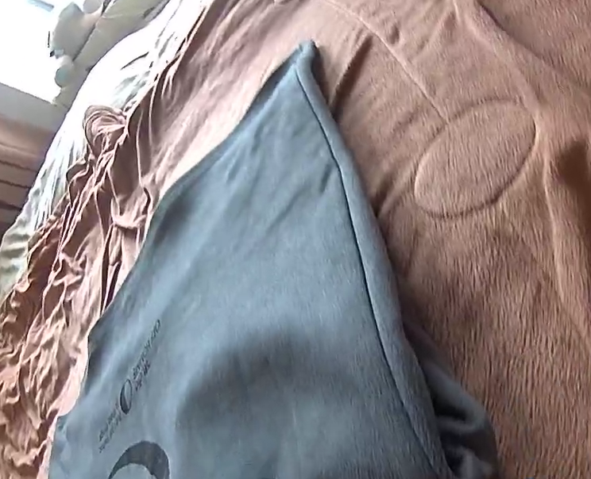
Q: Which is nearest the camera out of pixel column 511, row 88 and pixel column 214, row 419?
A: pixel column 511, row 88
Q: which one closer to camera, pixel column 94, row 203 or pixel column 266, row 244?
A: pixel column 266, row 244
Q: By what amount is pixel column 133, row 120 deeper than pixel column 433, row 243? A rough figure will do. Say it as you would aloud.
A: forty-two centimetres
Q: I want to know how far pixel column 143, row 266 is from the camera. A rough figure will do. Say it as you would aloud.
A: forty-three centimetres
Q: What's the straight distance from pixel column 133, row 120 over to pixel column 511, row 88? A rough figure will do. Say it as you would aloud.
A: fifty-two centimetres
